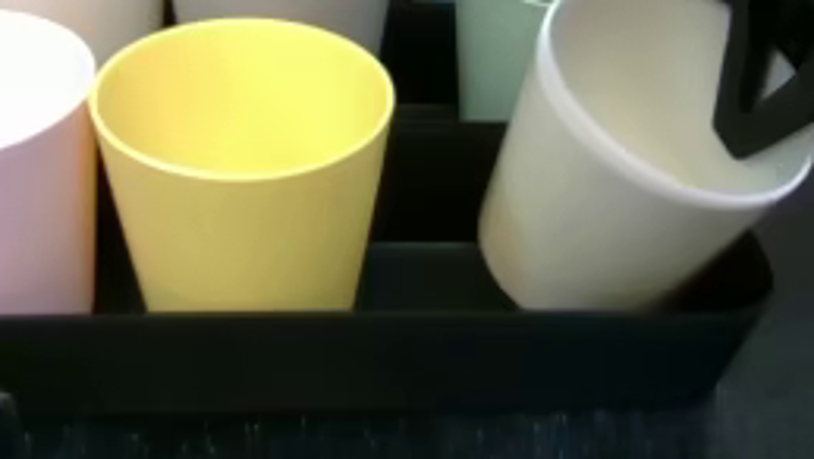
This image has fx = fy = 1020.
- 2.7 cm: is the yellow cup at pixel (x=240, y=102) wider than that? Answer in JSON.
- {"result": true}
